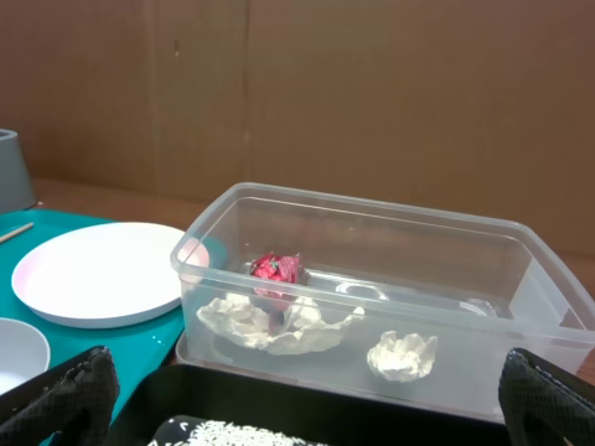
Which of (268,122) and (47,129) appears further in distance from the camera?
(47,129)

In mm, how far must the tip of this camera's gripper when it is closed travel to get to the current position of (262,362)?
240

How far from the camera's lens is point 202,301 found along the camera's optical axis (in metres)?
0.310

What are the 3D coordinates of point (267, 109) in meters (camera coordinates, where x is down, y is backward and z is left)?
(-0.164, -0.582, 0.043)

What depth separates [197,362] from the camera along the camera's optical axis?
0.333m

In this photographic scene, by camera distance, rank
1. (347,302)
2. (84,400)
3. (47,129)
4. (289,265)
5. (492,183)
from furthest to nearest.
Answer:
(47,129), (492,183), (289,265), (347,302), (84,400)

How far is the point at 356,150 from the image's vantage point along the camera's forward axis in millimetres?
585

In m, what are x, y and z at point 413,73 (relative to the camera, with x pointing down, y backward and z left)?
(-0.198, -0.528, -0.154)

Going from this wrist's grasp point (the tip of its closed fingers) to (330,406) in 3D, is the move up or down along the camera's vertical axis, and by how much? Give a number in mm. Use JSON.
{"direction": "down", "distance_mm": 90}

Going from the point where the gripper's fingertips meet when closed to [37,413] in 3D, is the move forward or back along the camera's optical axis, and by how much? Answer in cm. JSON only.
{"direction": "back", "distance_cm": 2.5}

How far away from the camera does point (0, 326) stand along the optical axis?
295mm

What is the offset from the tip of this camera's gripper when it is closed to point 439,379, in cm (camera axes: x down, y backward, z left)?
(8.3, -20.3, -10.4)

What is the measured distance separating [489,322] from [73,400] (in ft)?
0.833

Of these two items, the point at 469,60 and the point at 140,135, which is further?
the point at 140,135

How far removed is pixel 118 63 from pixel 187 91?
0.109m

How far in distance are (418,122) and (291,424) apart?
0.428 meters

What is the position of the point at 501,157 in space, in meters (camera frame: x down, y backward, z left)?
(-0.091, -0.555, -0.287)

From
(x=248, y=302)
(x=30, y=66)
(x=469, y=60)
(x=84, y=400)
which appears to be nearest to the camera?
(x=84, y=400)

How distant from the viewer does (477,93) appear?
1.724ft

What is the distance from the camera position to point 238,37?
546mm

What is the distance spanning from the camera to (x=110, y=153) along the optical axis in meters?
0.653

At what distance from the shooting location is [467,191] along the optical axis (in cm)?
58.4

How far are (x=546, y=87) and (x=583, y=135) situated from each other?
0.087 metres

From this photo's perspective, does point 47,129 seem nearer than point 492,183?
No

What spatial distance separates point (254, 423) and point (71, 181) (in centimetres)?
57.0

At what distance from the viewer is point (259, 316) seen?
0.303m

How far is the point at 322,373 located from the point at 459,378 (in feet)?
0.334
